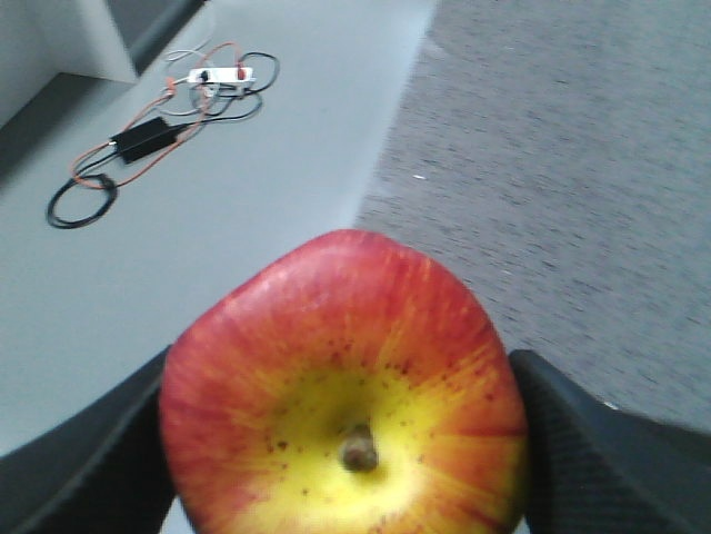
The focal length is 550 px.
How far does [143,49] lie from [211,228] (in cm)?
88.6

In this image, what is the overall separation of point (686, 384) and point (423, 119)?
0.866 feet

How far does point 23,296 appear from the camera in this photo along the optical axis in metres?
1.390

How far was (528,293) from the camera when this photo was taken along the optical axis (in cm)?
33.8

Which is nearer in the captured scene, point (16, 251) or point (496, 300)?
point (496, 300)

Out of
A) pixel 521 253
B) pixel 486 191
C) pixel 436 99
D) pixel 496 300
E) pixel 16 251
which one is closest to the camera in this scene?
pixel 496 300

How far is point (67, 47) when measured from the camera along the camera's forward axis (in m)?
1.913

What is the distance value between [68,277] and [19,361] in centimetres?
24.1

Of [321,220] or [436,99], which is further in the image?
[321,220]

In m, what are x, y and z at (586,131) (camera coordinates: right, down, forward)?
(0.181, -0.092, 0.430)

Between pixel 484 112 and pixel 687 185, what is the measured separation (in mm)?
157

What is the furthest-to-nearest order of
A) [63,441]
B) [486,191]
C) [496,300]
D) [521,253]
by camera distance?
[486,191] → [521,253] → [496,300] → [63,441]

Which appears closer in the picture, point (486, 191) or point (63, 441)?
point (63, 441)

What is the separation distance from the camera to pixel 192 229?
4.968 feet

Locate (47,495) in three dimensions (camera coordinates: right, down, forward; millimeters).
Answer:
(-37, 30, 67)

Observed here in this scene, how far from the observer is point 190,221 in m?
1.532

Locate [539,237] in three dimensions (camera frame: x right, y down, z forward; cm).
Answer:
(12.3, -0.8, 36.5)

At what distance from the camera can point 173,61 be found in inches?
80.04

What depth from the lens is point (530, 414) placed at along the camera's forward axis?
9.9 cm

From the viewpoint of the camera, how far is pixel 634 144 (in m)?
0.419

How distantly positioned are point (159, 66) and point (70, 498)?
85.55 inches

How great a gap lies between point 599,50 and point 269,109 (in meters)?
1.456

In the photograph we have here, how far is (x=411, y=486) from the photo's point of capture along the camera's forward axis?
88mm
